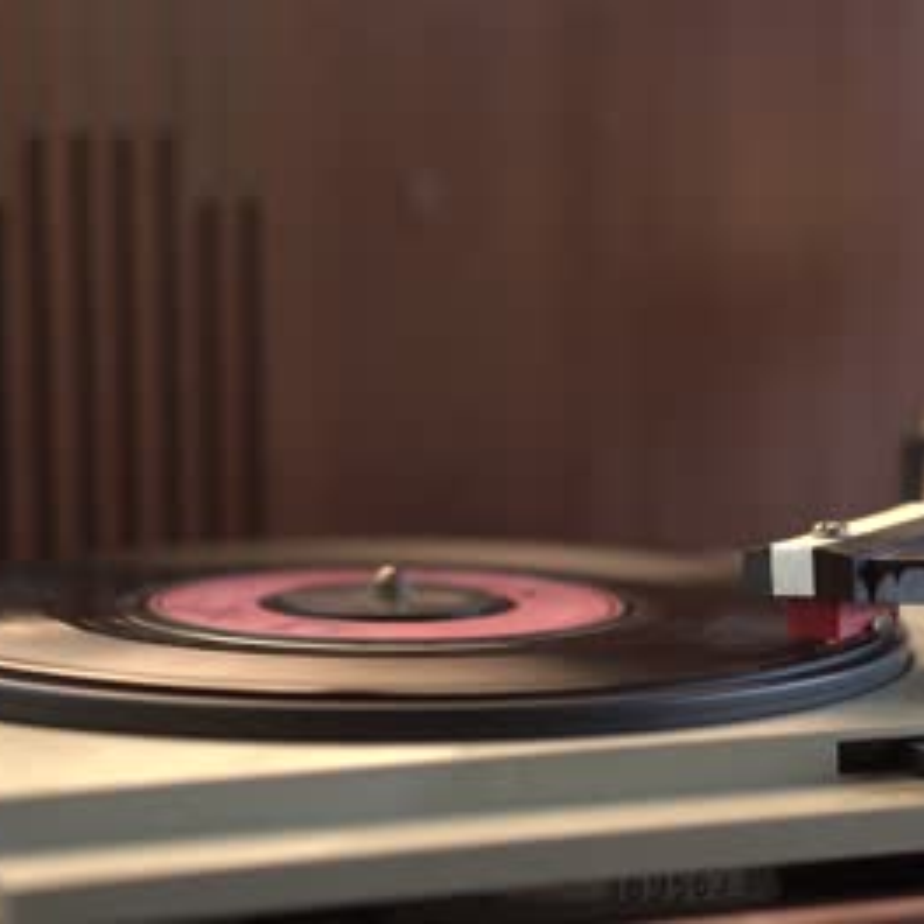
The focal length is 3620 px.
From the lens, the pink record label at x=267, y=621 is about 63.5 centimetres away.
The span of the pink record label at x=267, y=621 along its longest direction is 8.6 centimetres.
